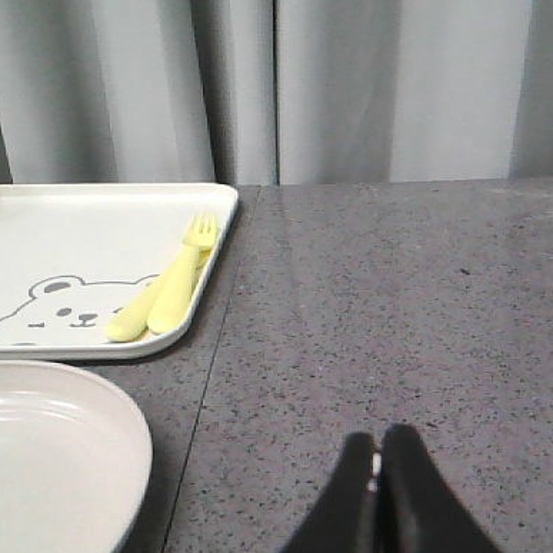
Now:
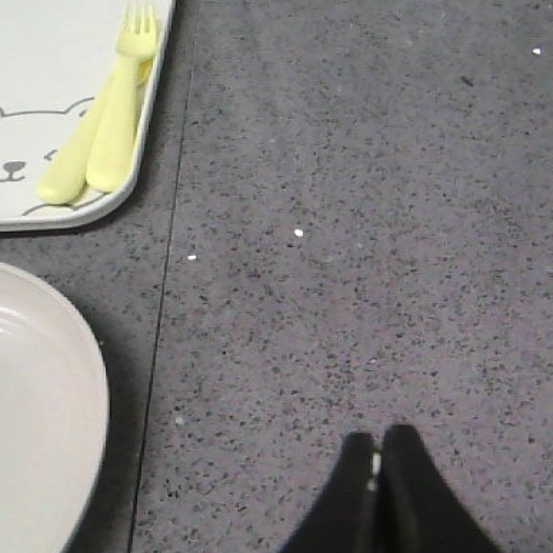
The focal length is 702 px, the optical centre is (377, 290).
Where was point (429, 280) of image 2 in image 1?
[431, 403]
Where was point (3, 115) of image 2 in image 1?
[83, 283]
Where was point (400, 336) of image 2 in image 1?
hidden
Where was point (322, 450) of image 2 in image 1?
hidden
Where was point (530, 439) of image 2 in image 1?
[520, 524]
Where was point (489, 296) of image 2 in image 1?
[483, 416]
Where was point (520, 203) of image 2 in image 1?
[510, 353]
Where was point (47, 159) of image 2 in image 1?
[115, 313]
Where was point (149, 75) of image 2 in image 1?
[206, 261]
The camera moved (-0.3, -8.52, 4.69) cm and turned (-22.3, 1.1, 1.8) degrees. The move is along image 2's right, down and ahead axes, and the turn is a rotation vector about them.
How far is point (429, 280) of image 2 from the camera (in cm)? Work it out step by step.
Match in image 1: (431, 403)
Lens distortion: small
With the camera's turn undone = (431, 403) rotated by (22.3, -1.1, -1.8) degrees = (417, 124)
Shift in y = 124 - 280 = -156 px
Pixels from centre = 124 - 290 = -166 px
Depth = (focal length · move down - pixels from centre · move ahead) / shift = (702 · (-8.52) - (-166) · 4.69) / (-156) = (-5981.04 - (-778.54)) / (-156) = -5202.5 / (-156) = 33.3 cm
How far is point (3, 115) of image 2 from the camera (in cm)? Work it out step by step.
Match in image 1: (83, 283)
Lens distortion: small
With the camera's turn undone = (83, 283) rotated by (22.3, -1.1, -1.8) degrees = (37, 3)
Shift in y = 3 - 115 = -112 px
Pixels from centre = 3 - 290 = -287 px
Depth = (focal length · move down - pixels from centre · move ahead) / shift = (702 · (-8.52) - (-287) · 4.69) / (-112) = (-5981.04 - (-1346.03)) / (-112) = -4635.01 / (-112) = 41.4 cm
